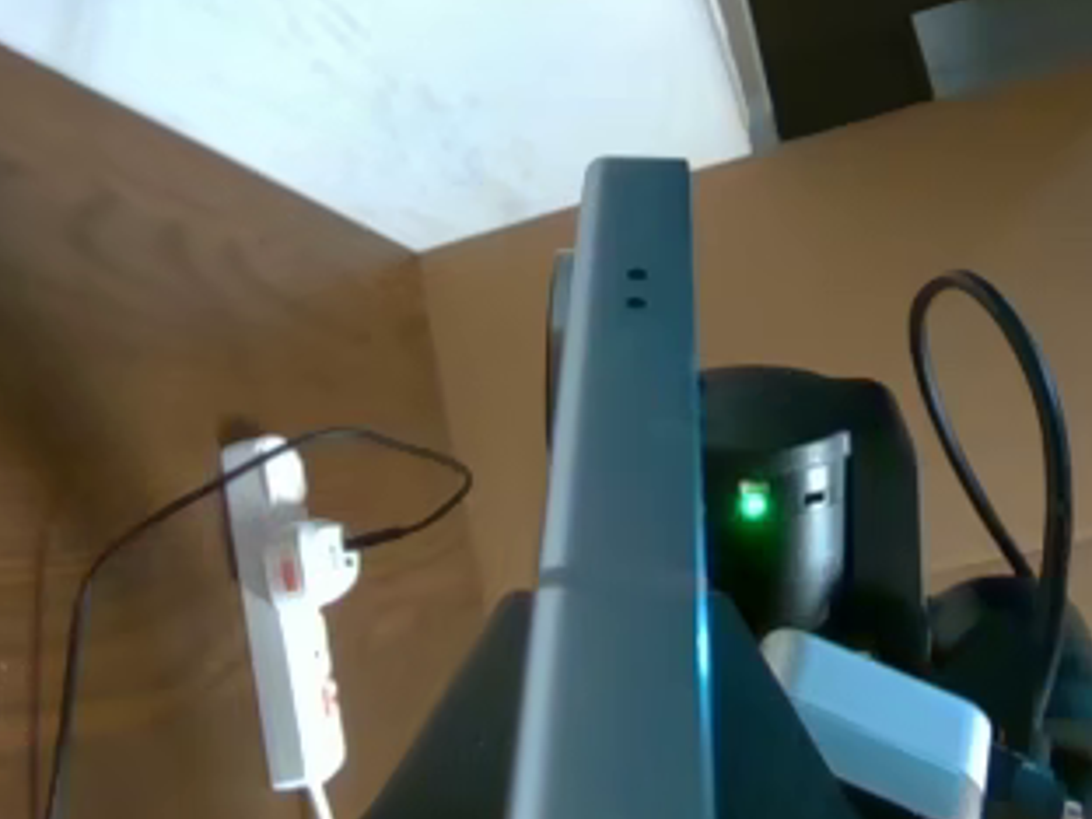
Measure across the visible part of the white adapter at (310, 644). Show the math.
Actual span ≈ 19.3 cm
Opposite edges: (279, 457), (332, 775)
Apparent span = √((332 − 279)² + (775 − 457)²) = 322 px
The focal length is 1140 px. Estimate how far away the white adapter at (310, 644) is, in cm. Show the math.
Distance from the camera = focal length × actual span ÷ apparent span = 1140 × 19.3 ÷ 322 = 68.3 cm
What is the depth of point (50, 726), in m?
0.503
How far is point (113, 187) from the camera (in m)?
0.662
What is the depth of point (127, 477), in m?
0.603
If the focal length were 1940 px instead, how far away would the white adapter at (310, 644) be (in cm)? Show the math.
Distance from the camera = focal length × actual span ÷ apparent span = 1940 × 19.3 ÷ 322 = 116.3 cm
